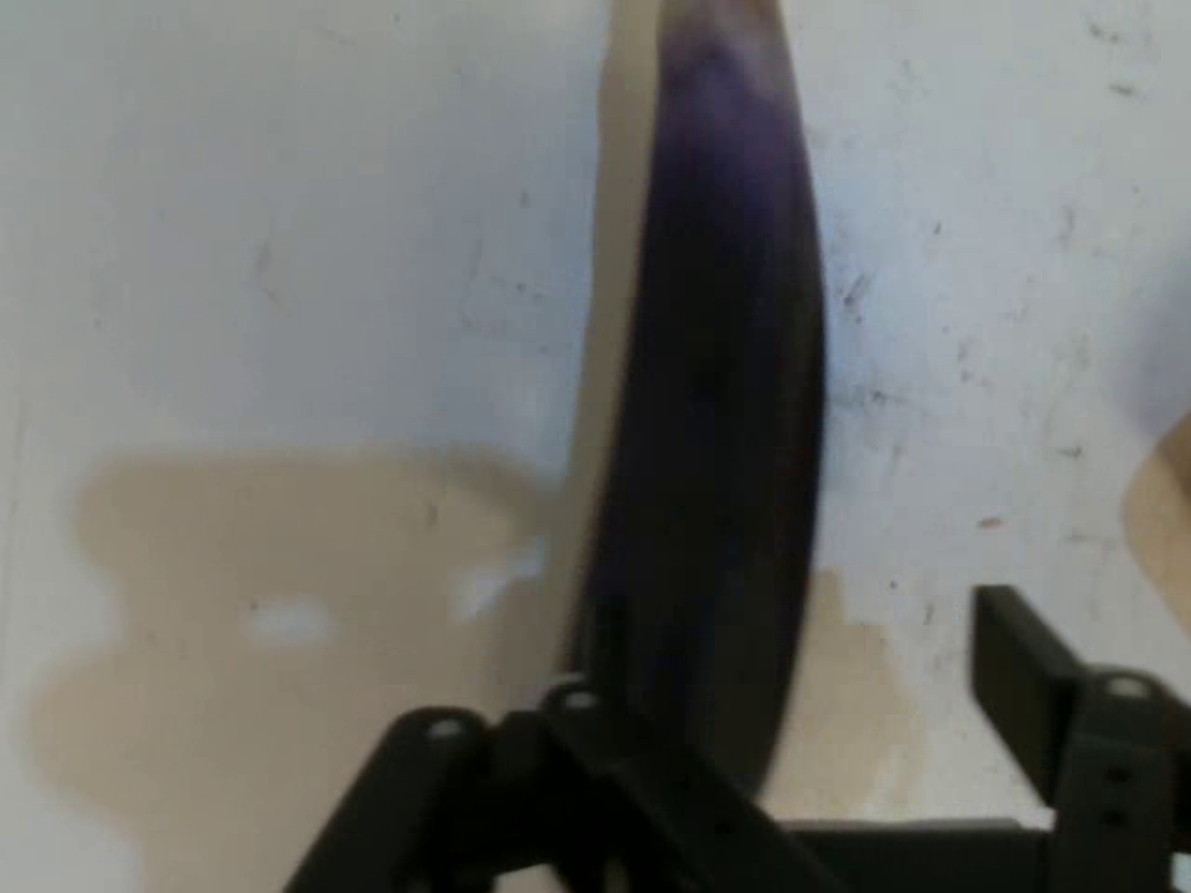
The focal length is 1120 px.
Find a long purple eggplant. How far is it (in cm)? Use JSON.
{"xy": [700, 553], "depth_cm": 25.1}
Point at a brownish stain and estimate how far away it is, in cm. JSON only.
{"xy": [849, 752], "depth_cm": 25.7}
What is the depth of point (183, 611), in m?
0.247
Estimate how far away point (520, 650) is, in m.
0.252
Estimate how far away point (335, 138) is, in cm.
24.2
